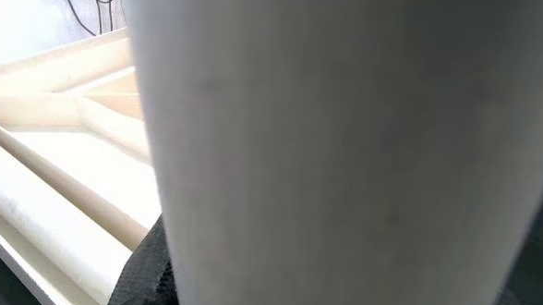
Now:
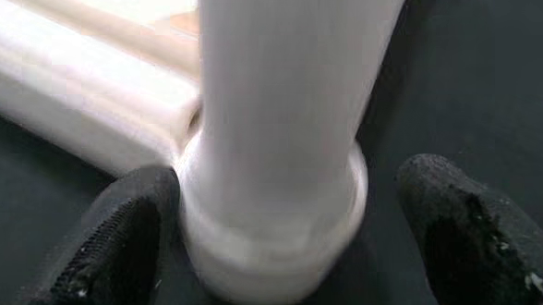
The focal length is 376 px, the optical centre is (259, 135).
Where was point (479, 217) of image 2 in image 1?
on the gripper
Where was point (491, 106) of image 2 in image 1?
out of view
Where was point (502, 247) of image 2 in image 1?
on the gripper
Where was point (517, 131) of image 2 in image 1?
out of view
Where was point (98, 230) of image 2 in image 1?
on the gripper
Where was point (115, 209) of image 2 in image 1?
on the gripper
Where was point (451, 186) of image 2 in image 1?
on the gripper
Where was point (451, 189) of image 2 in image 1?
on the gripper
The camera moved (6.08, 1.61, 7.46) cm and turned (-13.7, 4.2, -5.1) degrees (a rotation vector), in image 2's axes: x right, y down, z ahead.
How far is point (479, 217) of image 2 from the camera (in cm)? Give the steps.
Match in image 1: it moves with the camera, so can't triangulate
Depth ≈ 6.6 cm
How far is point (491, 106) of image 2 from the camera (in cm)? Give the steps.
Match in image 1: out of view, so can't triangulate
Depth ≈ 16.4 cm
